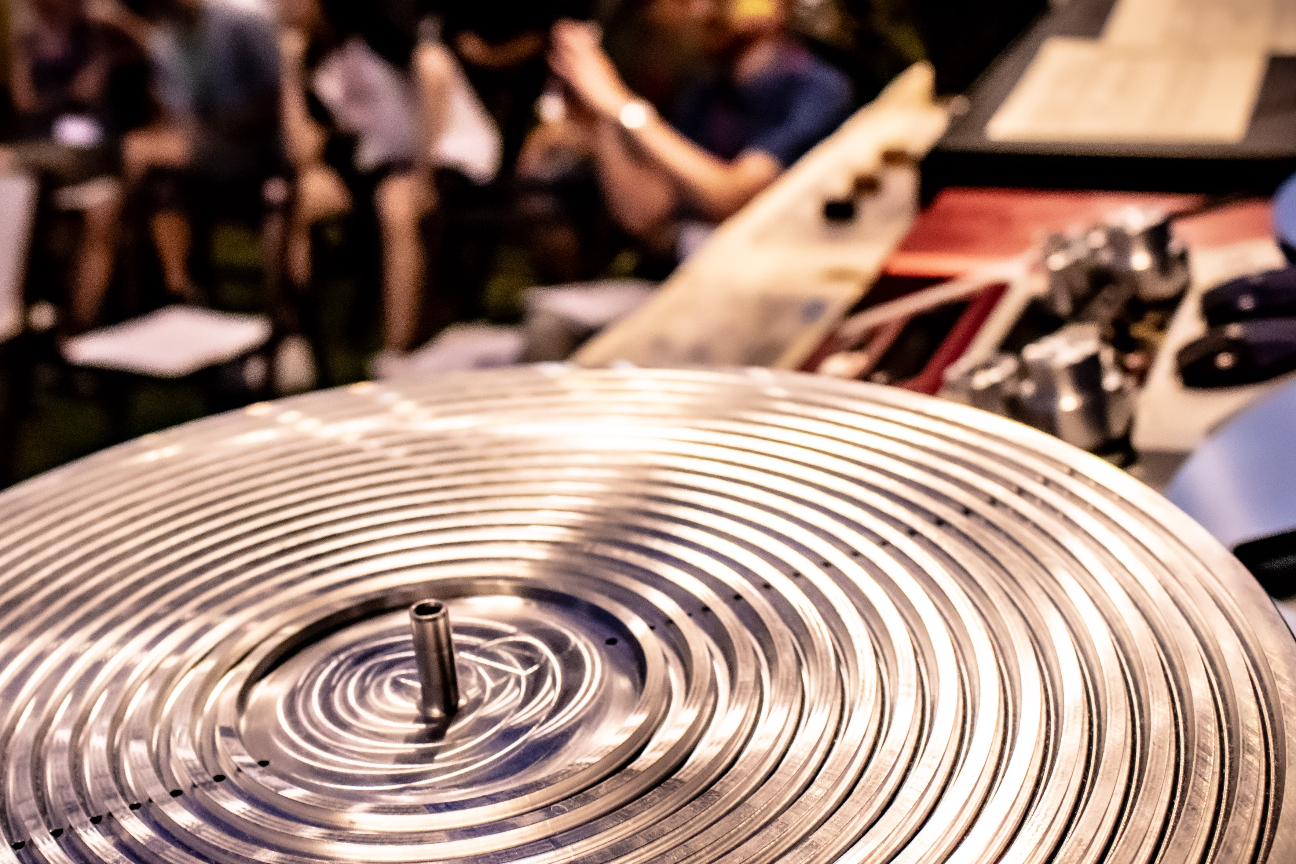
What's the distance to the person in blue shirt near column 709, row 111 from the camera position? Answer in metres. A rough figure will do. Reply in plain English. It's roughly 5.0 m from the lens.
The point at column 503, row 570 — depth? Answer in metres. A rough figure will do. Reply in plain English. Maybe 2.2 m.
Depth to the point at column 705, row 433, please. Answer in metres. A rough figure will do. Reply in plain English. Approximately 2.3 m.
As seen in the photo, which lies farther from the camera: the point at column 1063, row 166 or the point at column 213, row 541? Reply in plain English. The farther one is the point at column 1063, row 166.
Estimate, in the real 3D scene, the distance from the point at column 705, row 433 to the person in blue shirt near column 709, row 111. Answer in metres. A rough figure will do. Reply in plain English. 2.8 m
